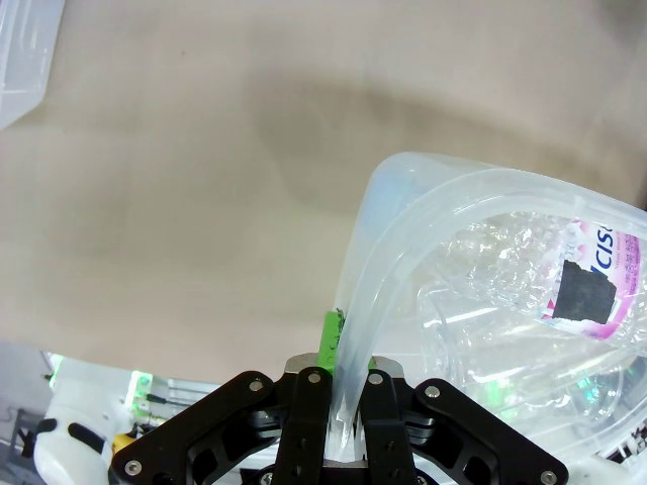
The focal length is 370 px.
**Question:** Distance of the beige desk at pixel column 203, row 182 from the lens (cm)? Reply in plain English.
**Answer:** The depth is 28.2 cm.

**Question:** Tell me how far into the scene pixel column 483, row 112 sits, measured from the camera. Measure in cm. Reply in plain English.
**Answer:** The depth is 28.0 cm.

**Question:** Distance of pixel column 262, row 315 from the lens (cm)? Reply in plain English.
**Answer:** The depth is 35.2 cm.

